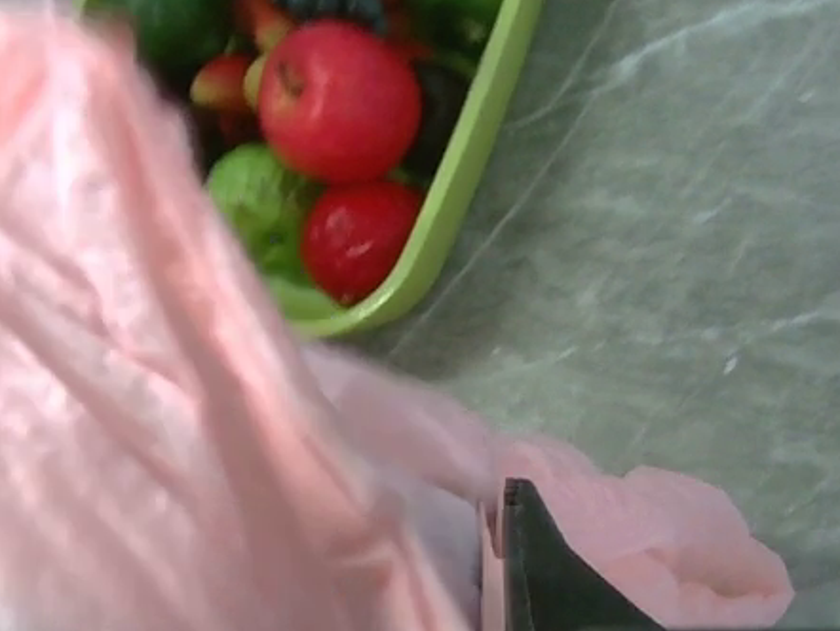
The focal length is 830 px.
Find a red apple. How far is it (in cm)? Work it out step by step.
Position in the image: (339, 92)
Opposite edges: (263, 75), (416, 132)
Apparent size = √((416 − 263)² + (132 − 75)²) = 163 px
Actual size ≈ 8.0 cm
Distance from the camera = focal length × actual size / apparent size = 830 × 8.0 / 163 = 40.7 cm
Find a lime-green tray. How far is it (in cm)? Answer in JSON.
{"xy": [365, 318], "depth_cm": 41.0}
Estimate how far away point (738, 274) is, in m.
0.441
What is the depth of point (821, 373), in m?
0.421
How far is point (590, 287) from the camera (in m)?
0.463
